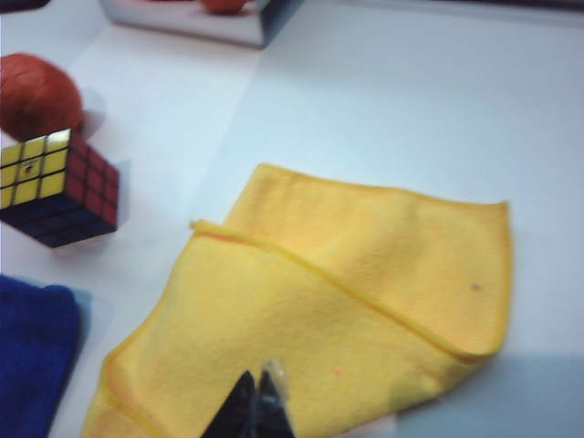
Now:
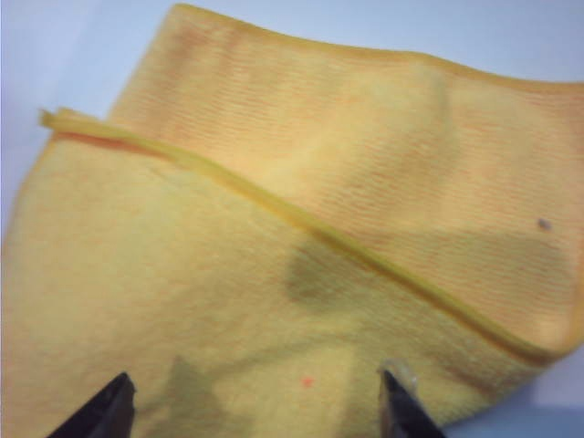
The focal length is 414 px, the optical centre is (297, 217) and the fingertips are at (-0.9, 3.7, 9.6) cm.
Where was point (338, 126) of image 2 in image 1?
[351, 228]
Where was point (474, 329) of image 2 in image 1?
[430, 343]
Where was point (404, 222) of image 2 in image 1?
[392, 283]
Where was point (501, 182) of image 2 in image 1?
[449, 262]
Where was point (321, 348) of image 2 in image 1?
[344, 353]
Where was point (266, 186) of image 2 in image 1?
[312, 261]
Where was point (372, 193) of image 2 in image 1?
[373, 266]
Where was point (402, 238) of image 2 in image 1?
[392, 293]
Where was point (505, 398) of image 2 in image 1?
[453, 385]
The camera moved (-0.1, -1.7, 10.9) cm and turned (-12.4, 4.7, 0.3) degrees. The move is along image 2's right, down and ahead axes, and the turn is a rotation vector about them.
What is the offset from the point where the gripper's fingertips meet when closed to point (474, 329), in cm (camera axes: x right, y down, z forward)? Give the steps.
Same point in image 1: (430, 343)
Lens distortion: small
With the camera's turn undone = (430, 343) rotated by (12.4, -4.7, -0.3) degrees = (389, 248)
Disparity in x = 389 − 474 = -85 px
Pixels from centre = 389 − 297 = 92 px
Depth = (focal length × move right − pixels from centre × move ahead) / disparity = (414 × (-0.1) − 92 × 10.9) / (-85) = (-41.4 − 1002.8) / (-85) = -1044.2 / (-85) = 12.3 cm
Right of the camera = (x − centre x) × depth / focal length = (474 − 297) × 12.3 / 414 = 5.3 cm
Down from the camera = (y − centre y) × depth / focal length = (329 − 217) × 12.3 / 414 = 3.3 cm
From the fingertips = (right, down, depth) − fingertips = (5.3, 3.3, 12.3) − (-0.9, 3.7, 9.6) = (6.2, -0.4, 2.7) cm
Would closing now pinch that exact spot? no
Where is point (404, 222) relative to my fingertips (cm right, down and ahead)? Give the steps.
Same point in image 1: (392, 283)
Lens distortion: small
With the camera's turn undone = (392, 283) rotated by (12.4, -4.7, -0.3) degrees = (356, 192)
Disparity in x = 356 − 404 = -48 px
Pixels from centre = 356 − 297 = 59 px
Depth = (focal length × move right − pixels from centre × move ahead) / disparity = (414 × (-0.1) − 59 × 10.9) / (-48) = (-41.4 − 643.1) / (-48) = -684.5 / (-48) = 14.3 cm
Right of the camera = (x − centre x) × depth / focal length = (404 − 297) × 14.3 / 414 = 3.7 cm
Down from the camera = (y − centre y) × depth / focal length = (222 − 217) × 14.3 / 414 = 0.2 cm
From the fingertips = (right, down, depth) − fingertips = (3.7, 0.2, 14.3) − (-0.9, 3.7, 9.6) = (4.6, -3.5, 4.7) cm
Would closing now pinch that exact spot? no
